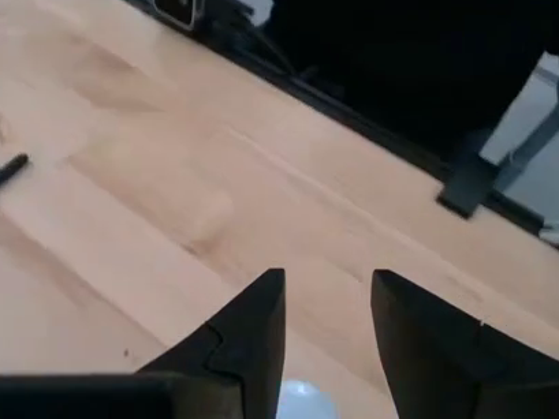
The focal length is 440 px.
What distance is the surface at (346, 236) from the camera at? Tell me briefly.
Answer:
The surface at (346, 236) sits 26.6 cm from the camera.
What's farther from the viewpoint: the surface at (25, 204) or the surface at (349, 392)? Use a full sentence.
Answer:
Ranking the surface at (25, 204) and the surface at (349, 392) by depth, the farther comes out as the surface at (25, 204).
How distant is the surface at (346, 236) from the surface at (220, 60)? Use a full sentence.
Answer:
The surface at (220, 60) and the surface at (346, 236) are 18.0 cm apart.
which of the surface at (220, 60) and the surface at (216, 134) does the camera see from farther away
Use a full sentence.
Answer:
Of the surface at (220, 60) and the surface at (216, 134), the more distant from the viewpoint is the surface at (220, 60).
Would the surface at (196, 17) be farther from the viewpoint than the surface at (514, 313)?
Answer:
yes
what's the real distance the surface at (25, 204) to the surface at (196, 17)
Use a full sentence.
Answer:
The surface at (25, 204) and the surface at (196, 17) sit about 18.8 cm from each other.
Distance between the surface at (216, 134) and the surface at (349, 392) please
Use a full sentence.
Answer:
The real-world distance between the surface at (216, 134) and the surface at (349, 392) is approximately 18.4 cm.
